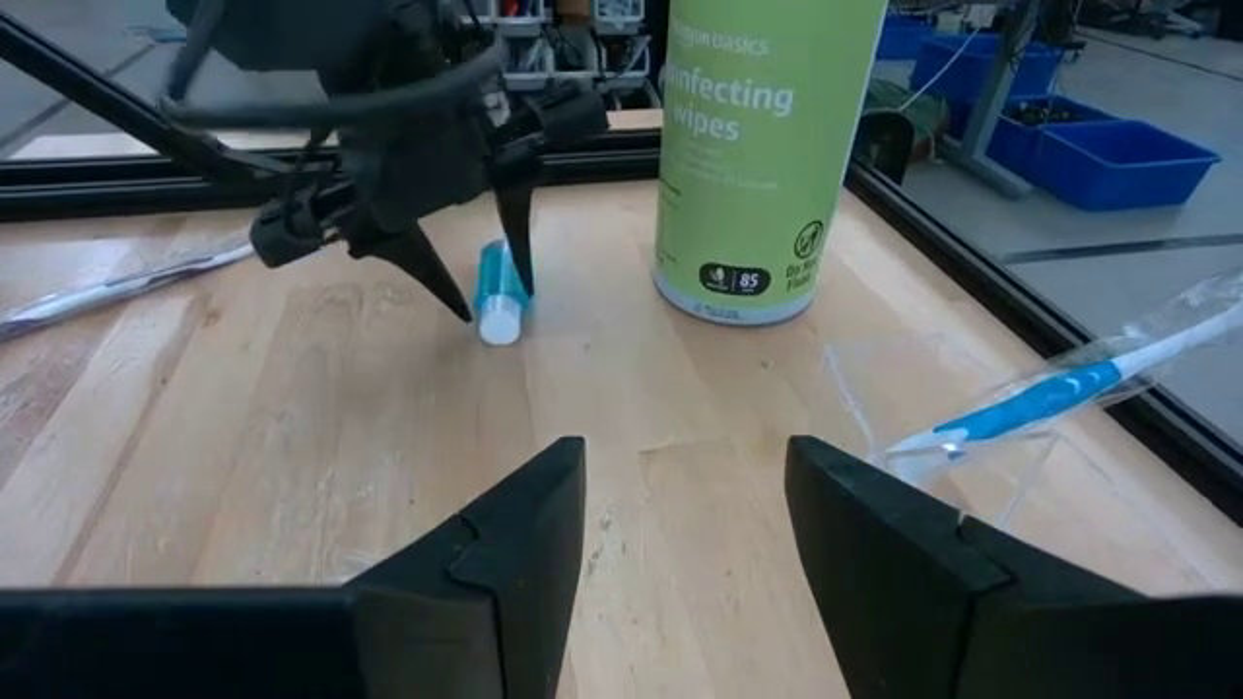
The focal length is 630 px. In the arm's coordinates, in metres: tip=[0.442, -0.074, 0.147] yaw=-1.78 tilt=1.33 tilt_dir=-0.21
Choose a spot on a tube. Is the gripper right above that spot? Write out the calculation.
Tube: pixel (502, 292)
Where the gripper would land: below the picture
Gap right in the picture ≈ -0.082 m
Gap up in the picture ≈ 0.243 m
Picture right, in the arm's axes = (cos(yaw), sin(yaw)) = (cos(-1.78), sin(-1.78)) = (-0.208, -0.978)
Picture up, in the arm's axes = (-sin(yaw), cos(yaw)) = (0.978, -0.208)
Move = gap right * picture right + gap up * picture up = -0.082 * (-0.208, -0.978) + 0.243 * (0.978, -0.208) = (0.255, 0.030) m
Target = tip + move = (0.442, -0.074) + (0.255, 0.030) = (0.697, -0.044) m
Distance to move = sqrt(0.255^2 + 0.030^2) = 0.257 m
Lined up (within 0.02 m)? 0.257 >= 0.02, so no
